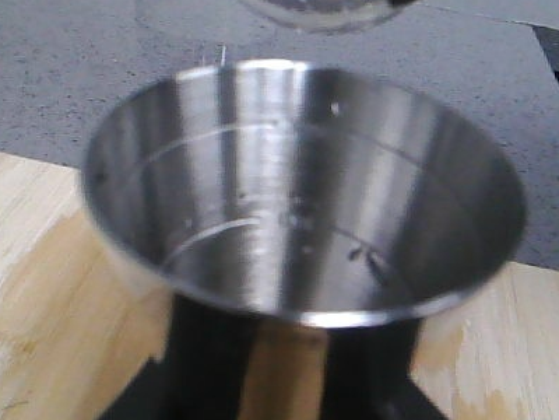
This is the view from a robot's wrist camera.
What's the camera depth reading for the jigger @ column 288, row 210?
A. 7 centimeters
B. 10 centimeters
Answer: B
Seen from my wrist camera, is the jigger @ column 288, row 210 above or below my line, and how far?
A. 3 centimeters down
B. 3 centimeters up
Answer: B
